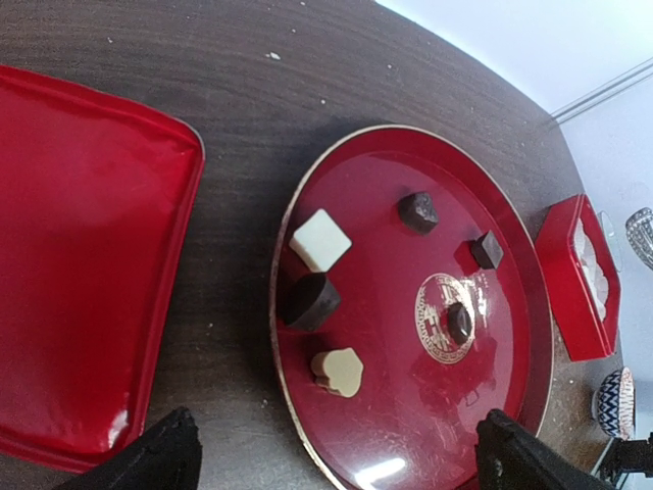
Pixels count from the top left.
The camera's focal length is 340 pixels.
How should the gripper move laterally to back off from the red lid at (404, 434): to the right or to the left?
left
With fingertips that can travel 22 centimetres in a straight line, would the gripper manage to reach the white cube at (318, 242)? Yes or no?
yes
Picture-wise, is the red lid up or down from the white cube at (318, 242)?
down
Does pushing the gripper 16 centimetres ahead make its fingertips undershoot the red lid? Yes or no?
no
